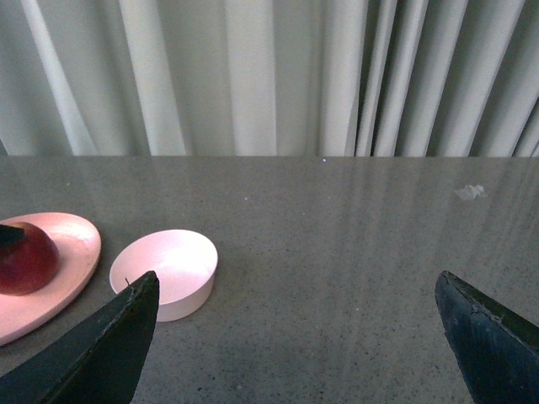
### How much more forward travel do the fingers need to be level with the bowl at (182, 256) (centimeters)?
Counting only the direction the gripper points, the bowl at (182, 256) is ahead of the jaw tips by 26.9 cm.

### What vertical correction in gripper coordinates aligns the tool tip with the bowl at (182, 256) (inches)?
The TCP, moving up or down in the gripper's frame to center on the bowl at (182, 256), needs to go 8.1 in down.

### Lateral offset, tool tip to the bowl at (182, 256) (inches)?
I need to move sideways to line up with the bowl at (182, 256), and the move is 4.8 in to the left.

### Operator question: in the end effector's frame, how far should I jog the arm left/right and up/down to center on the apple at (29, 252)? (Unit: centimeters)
The sideways and vertical offset from the gripper's axis to the apple at (29, 252) is 28.4 cm to the left and 16.7 cm down.

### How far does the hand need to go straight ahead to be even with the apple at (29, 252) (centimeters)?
The remaining forward travel before the fingers are even with the apple at (29, 252) is 22.5 cm.

